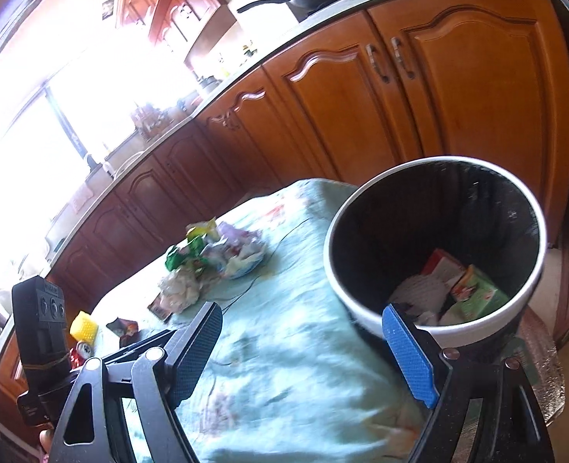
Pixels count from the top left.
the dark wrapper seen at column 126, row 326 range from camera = 12.5 in
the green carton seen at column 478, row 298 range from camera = 7.4 in
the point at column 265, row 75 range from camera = 29.0 in
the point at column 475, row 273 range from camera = 8.5 in
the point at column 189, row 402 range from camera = 7.3 in
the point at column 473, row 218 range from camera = 8.3 in
